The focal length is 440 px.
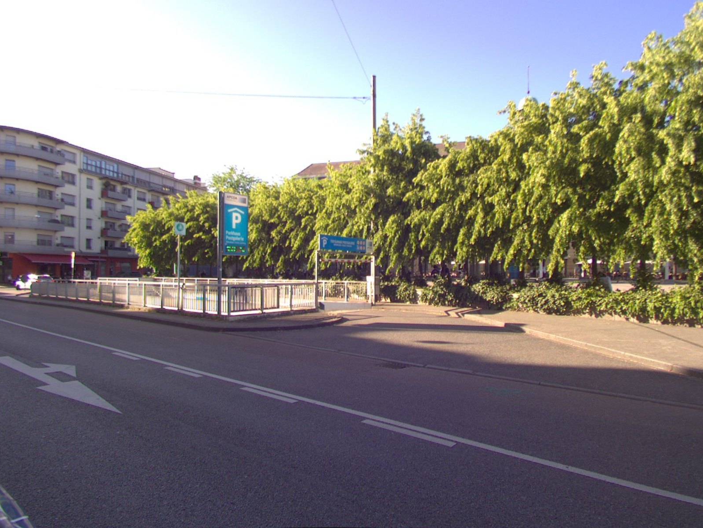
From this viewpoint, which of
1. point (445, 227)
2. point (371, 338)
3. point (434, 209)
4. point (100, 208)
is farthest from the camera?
point (100, 208)

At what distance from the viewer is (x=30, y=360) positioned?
729 cm

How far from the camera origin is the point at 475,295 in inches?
672

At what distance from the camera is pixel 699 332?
35.6 feet

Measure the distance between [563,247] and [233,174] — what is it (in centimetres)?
4412

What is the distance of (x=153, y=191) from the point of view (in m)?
72.1

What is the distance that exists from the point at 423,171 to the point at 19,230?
53.7 metres

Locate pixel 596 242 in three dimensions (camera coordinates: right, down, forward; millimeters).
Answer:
(7609, -661, 14008)

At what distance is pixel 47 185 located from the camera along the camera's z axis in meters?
52.8

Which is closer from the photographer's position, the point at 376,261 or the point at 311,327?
the point at 311,327

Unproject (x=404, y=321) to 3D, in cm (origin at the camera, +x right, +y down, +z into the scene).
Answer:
(167, 177, 1400)

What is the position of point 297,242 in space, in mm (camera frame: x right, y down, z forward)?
(-3237, -1244, 25865)

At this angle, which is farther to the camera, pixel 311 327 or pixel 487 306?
pixel 487 306

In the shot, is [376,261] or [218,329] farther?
[376,261]

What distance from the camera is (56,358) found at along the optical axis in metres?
7.42

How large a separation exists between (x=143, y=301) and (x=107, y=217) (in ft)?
178

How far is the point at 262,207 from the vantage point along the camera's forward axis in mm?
28734

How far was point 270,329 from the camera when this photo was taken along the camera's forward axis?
11859 mm

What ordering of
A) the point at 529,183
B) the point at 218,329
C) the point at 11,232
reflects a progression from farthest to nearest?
1. the point at 11,232
2. the point at 529,183
3. the point at 218,329

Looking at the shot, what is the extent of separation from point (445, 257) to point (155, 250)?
25417mm

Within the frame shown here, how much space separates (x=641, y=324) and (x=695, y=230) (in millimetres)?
2657

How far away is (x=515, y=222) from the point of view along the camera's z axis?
1485 cm

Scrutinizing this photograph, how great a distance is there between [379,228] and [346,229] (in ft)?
10.3
